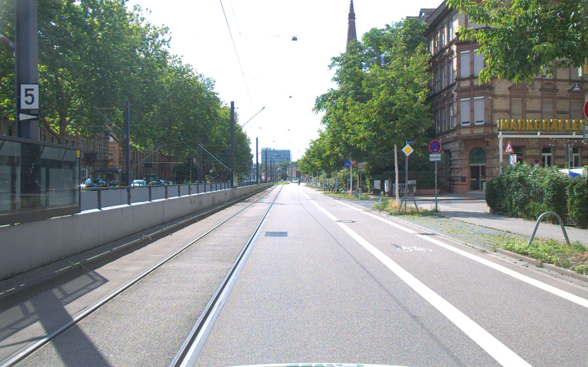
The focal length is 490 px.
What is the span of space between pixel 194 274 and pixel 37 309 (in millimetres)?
2567

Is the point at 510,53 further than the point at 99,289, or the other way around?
the point at 510,53

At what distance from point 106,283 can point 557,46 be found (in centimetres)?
788

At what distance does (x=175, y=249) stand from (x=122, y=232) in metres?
1.54

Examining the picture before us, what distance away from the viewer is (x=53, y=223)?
8.21m

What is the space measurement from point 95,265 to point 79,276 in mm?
609

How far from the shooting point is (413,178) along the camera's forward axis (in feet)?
139

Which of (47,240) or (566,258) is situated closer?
(47,240)

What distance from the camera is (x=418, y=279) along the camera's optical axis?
25.6ft

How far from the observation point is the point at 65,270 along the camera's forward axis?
7.65 m

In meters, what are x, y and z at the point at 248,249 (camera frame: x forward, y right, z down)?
(11.26, -1.15, 1.50)

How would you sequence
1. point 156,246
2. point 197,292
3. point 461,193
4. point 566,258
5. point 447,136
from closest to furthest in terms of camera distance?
point 197,292 → point 566,258 → point 156,246 → point 461,193 → point 447,136

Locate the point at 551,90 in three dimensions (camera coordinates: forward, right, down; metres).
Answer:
(41.49, 21.20, -7.22)

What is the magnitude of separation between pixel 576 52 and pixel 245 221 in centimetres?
1243

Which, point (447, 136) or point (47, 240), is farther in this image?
point (447, 136)

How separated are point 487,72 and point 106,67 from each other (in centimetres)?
3969

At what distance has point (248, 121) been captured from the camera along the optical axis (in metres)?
37.5

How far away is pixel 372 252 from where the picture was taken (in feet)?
35.1

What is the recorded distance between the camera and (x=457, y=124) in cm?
4110

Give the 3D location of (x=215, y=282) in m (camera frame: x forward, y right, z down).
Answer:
(7.45, -1.25, 1.46)

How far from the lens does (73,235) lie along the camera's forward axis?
351 inches

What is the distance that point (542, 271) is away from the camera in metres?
8.67

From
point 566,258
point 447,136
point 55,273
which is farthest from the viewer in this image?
point 447,136
